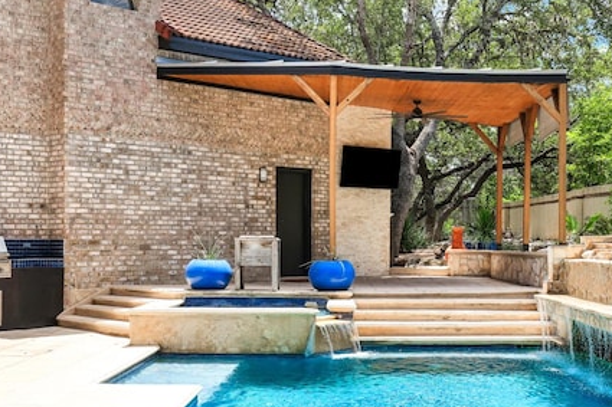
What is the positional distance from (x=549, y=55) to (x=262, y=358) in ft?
46.4

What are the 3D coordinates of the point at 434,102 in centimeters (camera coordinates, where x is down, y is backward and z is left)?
(-188, -1229, -240)

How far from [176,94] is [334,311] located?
16.0 ft

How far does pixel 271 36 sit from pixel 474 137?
10.2 m

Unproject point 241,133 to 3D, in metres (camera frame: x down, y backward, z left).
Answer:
(-1.25, -11.68, 1.16)

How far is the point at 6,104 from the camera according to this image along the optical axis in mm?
9673

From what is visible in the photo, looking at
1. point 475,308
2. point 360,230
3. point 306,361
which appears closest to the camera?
point 306,361

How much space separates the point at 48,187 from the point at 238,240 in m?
3.19

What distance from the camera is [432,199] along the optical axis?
2325 centimetres

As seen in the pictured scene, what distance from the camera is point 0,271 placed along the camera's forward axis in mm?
9107

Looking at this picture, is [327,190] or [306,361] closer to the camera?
[306,361]

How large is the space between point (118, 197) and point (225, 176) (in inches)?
77.1

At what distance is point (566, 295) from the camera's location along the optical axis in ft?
28.9

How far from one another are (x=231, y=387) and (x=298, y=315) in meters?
1.85

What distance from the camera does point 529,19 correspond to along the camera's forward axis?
18.2 metres

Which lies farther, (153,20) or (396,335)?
(153,20)

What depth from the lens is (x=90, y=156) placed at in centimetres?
1004

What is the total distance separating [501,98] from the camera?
11454mm

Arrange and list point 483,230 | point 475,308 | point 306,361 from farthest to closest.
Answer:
point 483,230
point 475,308
point 306,361

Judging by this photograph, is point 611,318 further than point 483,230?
No

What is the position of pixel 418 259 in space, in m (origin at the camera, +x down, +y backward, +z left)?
(1.42, -16.39, -2.83)

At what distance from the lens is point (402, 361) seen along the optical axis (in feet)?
24.9

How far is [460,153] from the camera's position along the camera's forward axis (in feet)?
71.2
